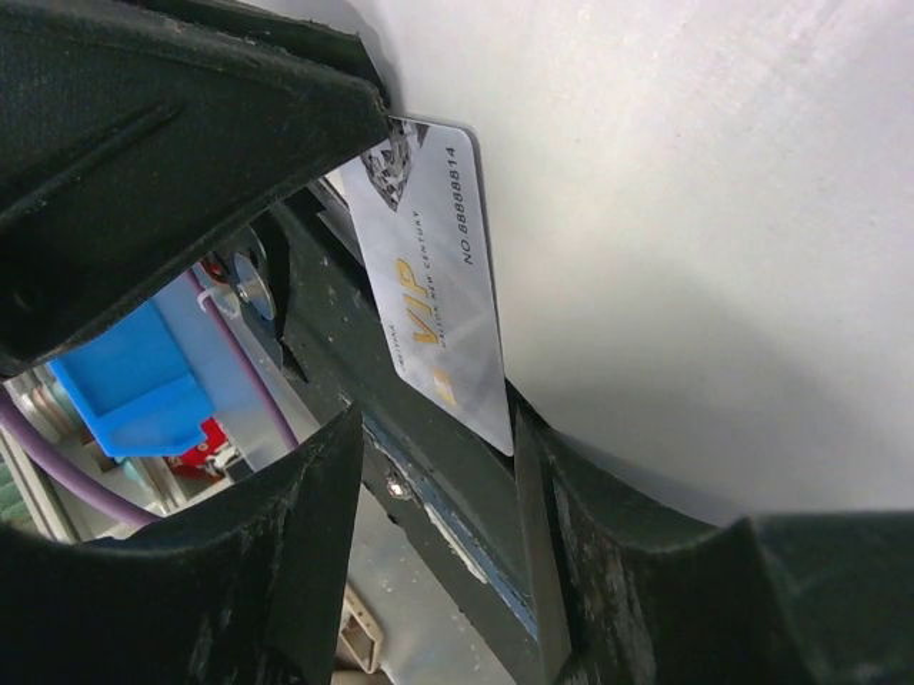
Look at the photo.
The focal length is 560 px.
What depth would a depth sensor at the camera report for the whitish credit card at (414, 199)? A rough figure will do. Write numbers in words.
one hundred twenty-four millimetres
